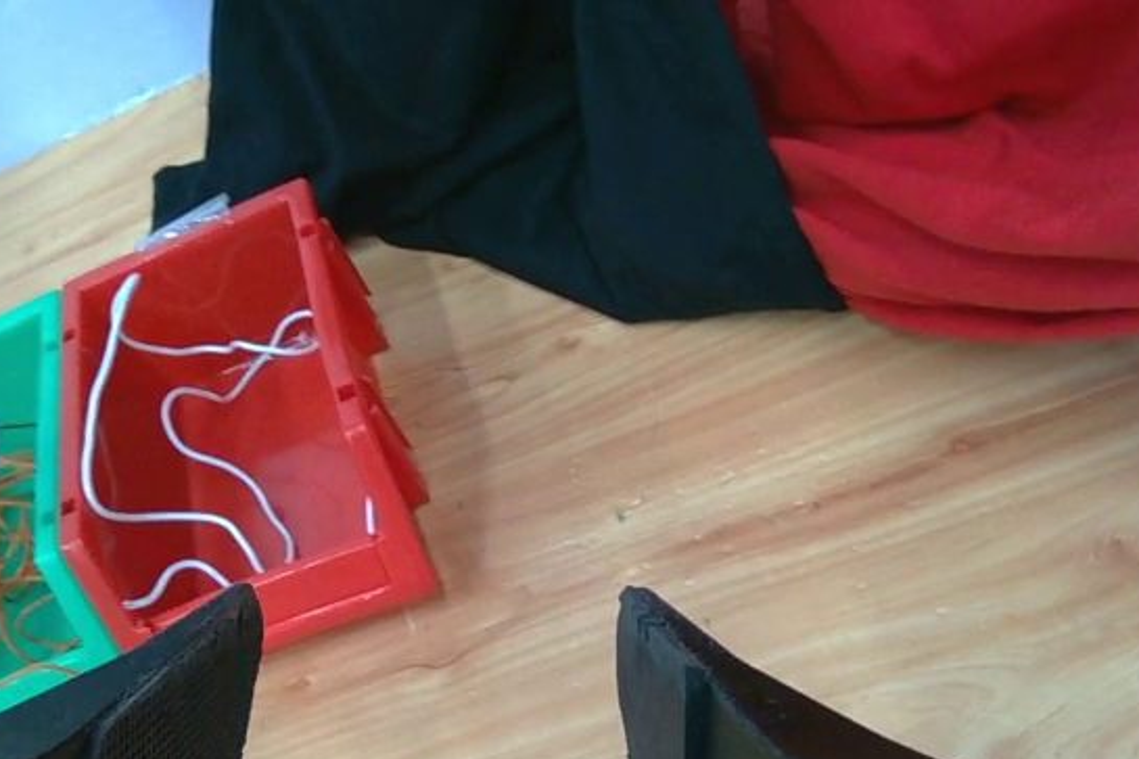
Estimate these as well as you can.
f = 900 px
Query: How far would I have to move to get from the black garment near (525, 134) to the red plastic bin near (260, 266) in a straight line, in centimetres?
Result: about 14.3 cm
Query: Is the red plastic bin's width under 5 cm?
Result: no
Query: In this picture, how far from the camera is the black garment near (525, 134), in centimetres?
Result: about 43.0 cm
